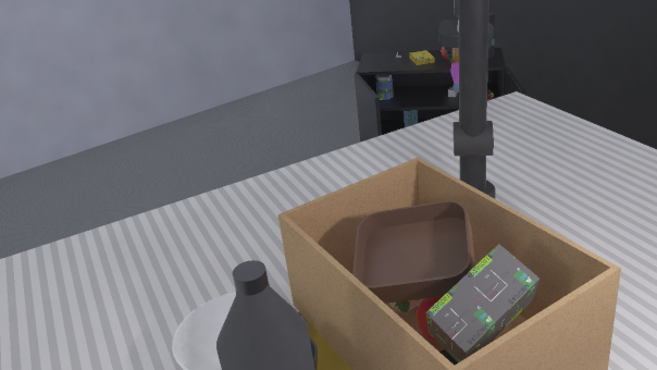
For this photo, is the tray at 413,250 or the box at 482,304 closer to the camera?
The box
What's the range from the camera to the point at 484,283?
745 mm
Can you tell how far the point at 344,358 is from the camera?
875 mm
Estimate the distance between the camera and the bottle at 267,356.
566 mm
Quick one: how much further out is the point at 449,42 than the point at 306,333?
805 mm
